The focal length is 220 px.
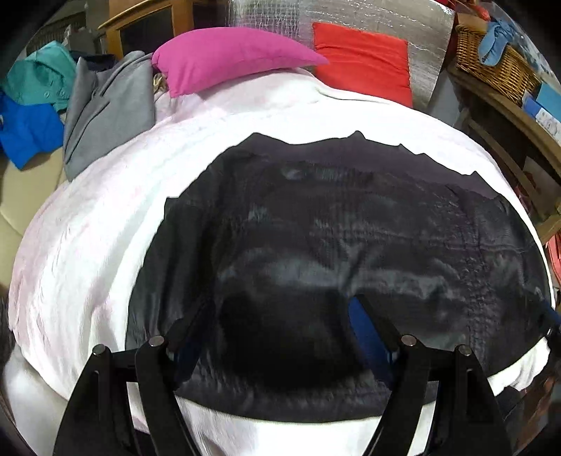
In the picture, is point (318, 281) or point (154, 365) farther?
point (318, 281)

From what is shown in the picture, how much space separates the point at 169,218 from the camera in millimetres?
166

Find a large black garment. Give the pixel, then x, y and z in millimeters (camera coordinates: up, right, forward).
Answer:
[333,253], at (-9, 37, 148)

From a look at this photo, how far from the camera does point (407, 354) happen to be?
0.198ft

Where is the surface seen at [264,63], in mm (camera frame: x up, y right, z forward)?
(376, -36, 340)

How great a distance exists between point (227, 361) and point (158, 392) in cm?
7.4

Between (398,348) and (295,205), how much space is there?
0.430 feet

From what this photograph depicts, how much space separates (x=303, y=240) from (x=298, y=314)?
52 millimetres

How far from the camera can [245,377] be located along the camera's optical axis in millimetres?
108

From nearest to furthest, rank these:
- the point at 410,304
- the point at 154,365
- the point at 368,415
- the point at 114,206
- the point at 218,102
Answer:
the point at 154,365, the point at 368,415, the point at 410,304, the point at 114,206, the point at 218,102

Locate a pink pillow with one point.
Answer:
(228,56)

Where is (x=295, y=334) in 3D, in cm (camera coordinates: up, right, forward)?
(-5.7, 0.9, 12.1)

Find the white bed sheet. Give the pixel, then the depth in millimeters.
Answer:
(105, 218), 228 millimeters

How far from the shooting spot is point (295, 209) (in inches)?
6.66

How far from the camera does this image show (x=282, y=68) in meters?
0.408

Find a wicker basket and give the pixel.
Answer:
(498, 67)

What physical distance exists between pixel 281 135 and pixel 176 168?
0.584 ft

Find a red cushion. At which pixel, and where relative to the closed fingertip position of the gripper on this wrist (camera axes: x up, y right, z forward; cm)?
[361,63], offset (65.8, 28.3, 39.3)

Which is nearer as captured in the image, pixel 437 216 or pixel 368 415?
pixel 368 415

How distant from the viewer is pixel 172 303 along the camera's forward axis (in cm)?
12.4

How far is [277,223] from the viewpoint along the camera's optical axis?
6.39 inches

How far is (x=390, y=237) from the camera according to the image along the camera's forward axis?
6.04 inches
